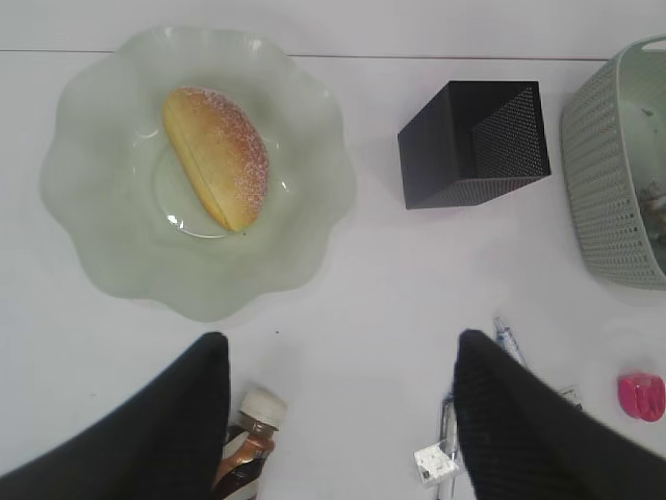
Q1. I need to know: is the pen holder at (474, 146) over 10 in from the camera?
1. No 2. Yes
A1. 2

Q2. Report the depth value at the basket at (609, 177).
1. 29 in 2. 17 in 3. 50 in
A2. 2

Q3. I'm checking: the plate at (116, 240) further than 20 in from the camera?
1. Yes 2. No
A3. 2

